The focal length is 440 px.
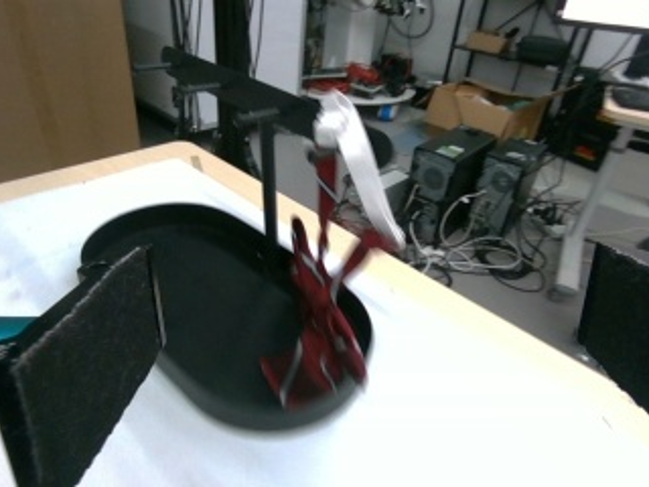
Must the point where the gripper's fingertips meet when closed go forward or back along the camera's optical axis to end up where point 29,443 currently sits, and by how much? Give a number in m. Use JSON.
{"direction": "back", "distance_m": 0.058}

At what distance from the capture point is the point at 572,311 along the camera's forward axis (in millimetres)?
1475

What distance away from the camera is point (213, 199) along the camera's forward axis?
1.794ft

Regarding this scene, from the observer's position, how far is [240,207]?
0.54 meters

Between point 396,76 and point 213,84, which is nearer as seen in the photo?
point 213,84

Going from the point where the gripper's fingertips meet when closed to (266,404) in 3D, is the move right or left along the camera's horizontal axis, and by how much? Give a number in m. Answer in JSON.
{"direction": "left", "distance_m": 0.049}

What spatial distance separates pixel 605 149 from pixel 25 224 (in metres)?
2.88

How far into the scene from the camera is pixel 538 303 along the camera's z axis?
149.2 cm

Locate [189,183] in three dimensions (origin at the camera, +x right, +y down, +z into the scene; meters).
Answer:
(-0.177, -0.079, 0.577)

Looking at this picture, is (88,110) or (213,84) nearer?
(213,84)

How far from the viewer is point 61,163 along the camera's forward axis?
5.800 feet

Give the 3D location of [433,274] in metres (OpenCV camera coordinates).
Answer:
(0.379, 0.110, 1.545)

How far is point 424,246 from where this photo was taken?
5.478 feet

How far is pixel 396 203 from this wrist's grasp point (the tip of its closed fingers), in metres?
1.74

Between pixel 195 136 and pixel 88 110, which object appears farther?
pixel 195 136

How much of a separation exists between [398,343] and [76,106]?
1.79m

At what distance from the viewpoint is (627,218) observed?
212.3 centimetres

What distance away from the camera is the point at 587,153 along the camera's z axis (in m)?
2.61

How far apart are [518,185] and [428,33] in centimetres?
210.6

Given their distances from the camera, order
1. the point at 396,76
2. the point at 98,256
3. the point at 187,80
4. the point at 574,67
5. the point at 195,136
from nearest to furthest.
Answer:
the point at 187,80 < the point at 98,256 < the point at 195,136 < the point at 574,67 < the point at 396,76

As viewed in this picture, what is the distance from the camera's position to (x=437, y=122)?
2725 millimetres

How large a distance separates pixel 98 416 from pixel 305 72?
122.61 inches

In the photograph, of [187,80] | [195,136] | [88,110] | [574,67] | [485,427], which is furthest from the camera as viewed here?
[574,67]

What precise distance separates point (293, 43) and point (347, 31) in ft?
2.18

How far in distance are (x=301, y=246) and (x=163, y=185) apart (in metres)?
0.32

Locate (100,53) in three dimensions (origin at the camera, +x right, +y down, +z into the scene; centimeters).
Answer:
(-86.2, -73.0, 167.9)

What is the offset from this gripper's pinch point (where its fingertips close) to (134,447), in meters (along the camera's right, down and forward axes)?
(-0.130, 0.124, 0.168)
